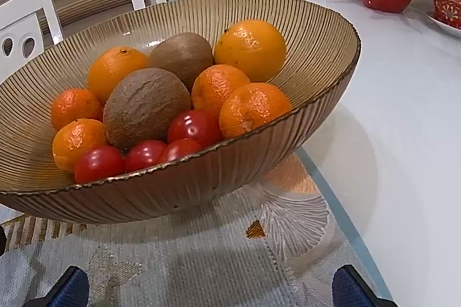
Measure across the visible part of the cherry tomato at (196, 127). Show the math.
True size ≈ 3.0 cm
Endpoints: (171, 123), (220, 131)
Apparent size = sqrt((220 - 171)^2 + (131 - 123)^2) = 50 px
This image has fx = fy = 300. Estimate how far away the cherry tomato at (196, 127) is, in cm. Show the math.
Depth = focal length * true size / apparent size = 300 * 3.0 / 50 = 18.0 cm
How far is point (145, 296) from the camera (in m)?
0.13
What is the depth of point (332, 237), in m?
0.14
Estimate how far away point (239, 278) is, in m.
0.13
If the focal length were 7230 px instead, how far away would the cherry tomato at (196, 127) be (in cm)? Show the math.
Depth = focal length * true size / apparent size = 7230 * 3.0 / 50 = 433.8 cm
